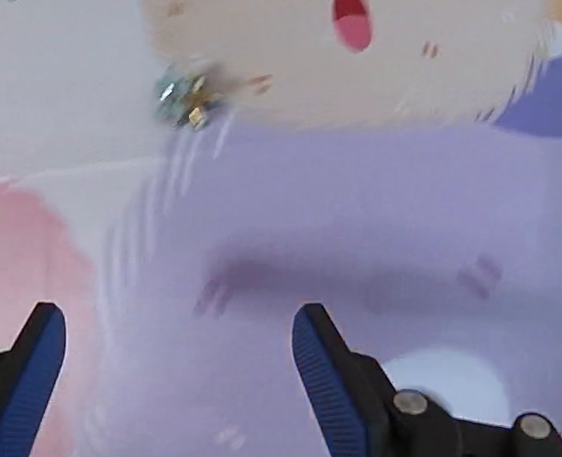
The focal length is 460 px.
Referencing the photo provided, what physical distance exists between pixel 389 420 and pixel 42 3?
0.215m

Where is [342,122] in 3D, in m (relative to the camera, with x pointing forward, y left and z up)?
(0.157, -0.022, 0.036)

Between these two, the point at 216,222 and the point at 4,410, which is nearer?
the point at 4,410

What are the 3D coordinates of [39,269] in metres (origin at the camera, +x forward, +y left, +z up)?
(0.170, 0.098, -0.018)

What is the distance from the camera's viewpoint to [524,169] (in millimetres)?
148

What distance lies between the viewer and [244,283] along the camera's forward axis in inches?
6.27

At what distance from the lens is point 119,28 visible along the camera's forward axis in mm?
169

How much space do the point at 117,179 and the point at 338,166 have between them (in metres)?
0.083

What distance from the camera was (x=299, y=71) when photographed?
6.27 inches

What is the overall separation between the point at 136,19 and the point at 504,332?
0.610ft

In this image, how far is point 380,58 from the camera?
0.156m

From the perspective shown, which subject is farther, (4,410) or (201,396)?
(201,396)

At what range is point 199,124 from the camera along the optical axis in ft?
0.533

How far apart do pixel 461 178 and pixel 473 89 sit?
0.107 ft

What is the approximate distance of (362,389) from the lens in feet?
0.280

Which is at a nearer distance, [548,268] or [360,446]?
[360,446]

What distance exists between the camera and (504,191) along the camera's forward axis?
0.149 m

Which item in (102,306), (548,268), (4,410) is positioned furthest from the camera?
(102,306)

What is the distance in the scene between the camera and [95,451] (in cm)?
16.4

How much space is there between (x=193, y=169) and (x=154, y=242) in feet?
0.100

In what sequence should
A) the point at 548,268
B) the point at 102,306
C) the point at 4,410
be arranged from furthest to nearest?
the point at 102,306, the point at 548,268, the point at 4,410

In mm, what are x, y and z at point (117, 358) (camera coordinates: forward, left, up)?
(165, 61, -51)

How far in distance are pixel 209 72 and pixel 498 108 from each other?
109 millimetres
